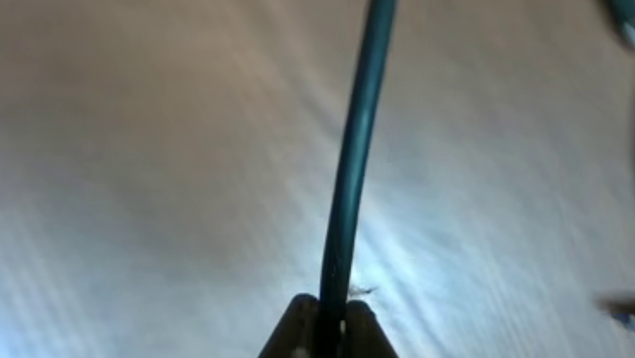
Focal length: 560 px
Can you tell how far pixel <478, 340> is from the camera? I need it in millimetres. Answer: Roughly 242mm
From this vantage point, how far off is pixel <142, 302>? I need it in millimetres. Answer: Roughly 221mm
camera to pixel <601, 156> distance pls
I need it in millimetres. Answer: Roughly 245mm
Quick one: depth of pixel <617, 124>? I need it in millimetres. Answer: Roughly 245mm
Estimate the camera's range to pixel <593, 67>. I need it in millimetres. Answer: Roughly 241mm
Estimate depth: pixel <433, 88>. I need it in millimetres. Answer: Roughly 232mm
